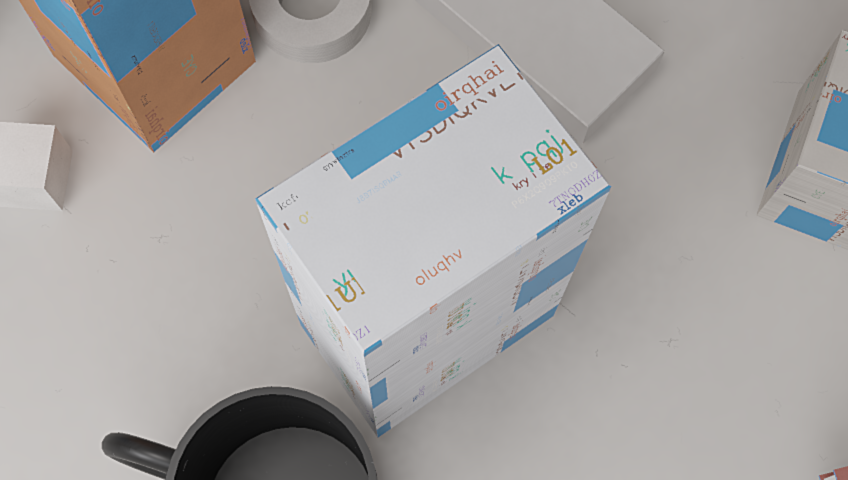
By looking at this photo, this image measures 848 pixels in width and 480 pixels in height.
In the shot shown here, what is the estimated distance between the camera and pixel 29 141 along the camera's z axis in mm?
552

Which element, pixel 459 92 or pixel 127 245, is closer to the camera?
pixel 459 92

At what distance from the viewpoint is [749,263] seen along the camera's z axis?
570 mm

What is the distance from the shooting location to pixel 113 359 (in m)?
0.55

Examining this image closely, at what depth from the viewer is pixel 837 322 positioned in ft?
1.84

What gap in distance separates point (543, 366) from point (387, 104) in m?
0.15

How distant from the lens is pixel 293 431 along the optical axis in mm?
540

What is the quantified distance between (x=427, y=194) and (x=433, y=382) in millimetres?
136

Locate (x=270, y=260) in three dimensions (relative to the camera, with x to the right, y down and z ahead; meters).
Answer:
(-0.072, 0.010, 0.568)

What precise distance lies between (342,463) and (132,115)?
18.1 cm

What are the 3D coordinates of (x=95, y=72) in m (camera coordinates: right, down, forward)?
(-0.144, -0.073, 0.532)

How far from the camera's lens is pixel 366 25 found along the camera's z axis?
0.60m

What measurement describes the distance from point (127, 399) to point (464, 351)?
0.533ft

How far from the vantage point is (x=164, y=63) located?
0.53 m

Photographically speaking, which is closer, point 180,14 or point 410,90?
point 180,14

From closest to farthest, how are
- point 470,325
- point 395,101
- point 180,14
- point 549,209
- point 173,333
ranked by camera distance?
point 549,209
point 470,325
point 180,14
point 173,333
point 395,101

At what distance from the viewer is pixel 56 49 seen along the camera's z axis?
0.57m
